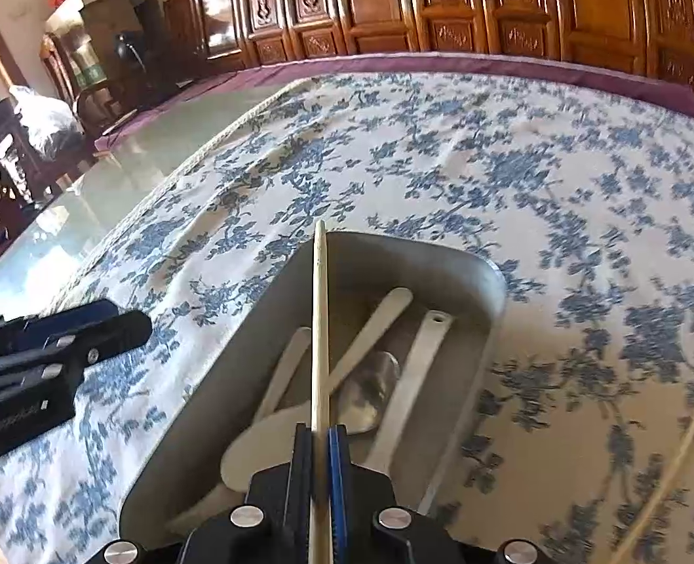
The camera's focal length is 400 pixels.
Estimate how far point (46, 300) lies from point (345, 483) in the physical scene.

About 471 mm apart.

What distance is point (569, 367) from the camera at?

The camera is 204 mm from point (569, 367).

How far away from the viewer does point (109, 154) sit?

742 mm from the camera.

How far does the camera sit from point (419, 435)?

Roughly 197 mm.

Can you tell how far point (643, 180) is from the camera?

Looks like 313 mm.

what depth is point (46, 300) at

It's 389 mm away.

